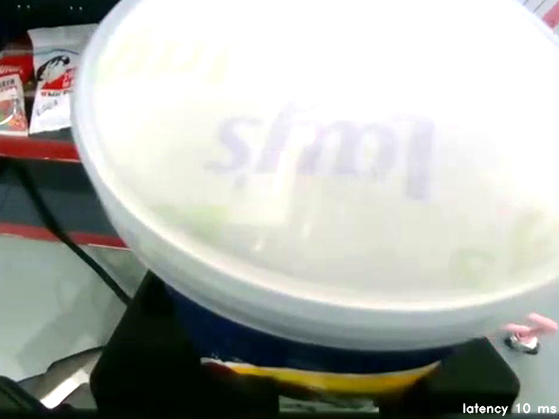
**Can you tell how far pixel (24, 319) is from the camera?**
41.5 inches.

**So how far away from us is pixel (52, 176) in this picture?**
44.7 inches.

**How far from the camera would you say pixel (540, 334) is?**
40.3 inches.

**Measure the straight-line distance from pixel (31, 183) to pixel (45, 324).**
16.7 inches.

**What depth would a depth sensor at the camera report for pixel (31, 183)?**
44.2 inches.

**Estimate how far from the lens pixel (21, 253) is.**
44.3 inches.

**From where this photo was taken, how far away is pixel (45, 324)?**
41.4 inches.

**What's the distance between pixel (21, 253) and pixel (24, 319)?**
7.9 inches.

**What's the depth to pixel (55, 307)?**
42.1 inches.

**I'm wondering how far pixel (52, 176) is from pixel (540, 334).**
55.6 inches.

